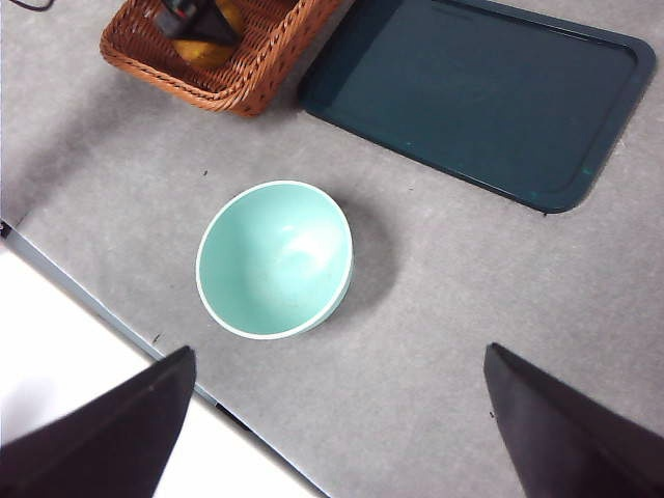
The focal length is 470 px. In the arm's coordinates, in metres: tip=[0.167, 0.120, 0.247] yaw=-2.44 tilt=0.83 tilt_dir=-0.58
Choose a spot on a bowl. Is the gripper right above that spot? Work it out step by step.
Bowl: pixel (275, 260)
Where the gripper would land: (437, 419)
Error right in the picture ≈ -0.124 m
Error up in the picture ≈ 0.126 m
Picture right, in the arm's axes = (cos(yaw), sin(yaw)) = (cos(-2.44), sin(-2.44)) = (-0.764, -0.645)
Picture up, in the arm's axes = (-sin(yaw), cos(yaw)) = (0.645, -0.764)
Move = error right × picture right + error up × picture up = -0.124 × (-0.764, -0.645) + 0.126 × (0.645, -0.764) = (0.176, -0.016) m
New position = tip + move = (0.167, 0.120) + (0.176, -0.016) = (0.343, 0.104) m
Distance to move = √(0.176² + (-0.016)²) = 0.177 m
Lined up (within 0.02 m)? 0.177 ≥ 0.02, so no
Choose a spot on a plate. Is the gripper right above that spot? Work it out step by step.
Plate: pixel (482, 99)
Where the gripper would land: (437, 419)
Error right in the picture ≈ 0.058 m
Error up in the picture ≈ 0.252 m
Picture right, in the arm's axes = (cos(yaw), sin(yaw)) = (cos(-2.44), sin(-2.44)) = (-0.764, -0.645)
Picture up, in the arm's axes = (-sin(yaw), cos(yaw)) = (0.645, -0.764)
Move = error right × picture right + error up × picture up = 0.058 × (-0.764, -0.645) + 0.252 × (0.645, -0.764) = (0.118, -0.230) m
New position = tip + move = (0.167, 0.120) + (0.118, -0.230) = (0.285, -0.110) m
Distance to move = √(0.118² + (-0.230)²) = 0.259 m
Lined up (within 0.02 m)? 0.259 ≥ 0.02, so no
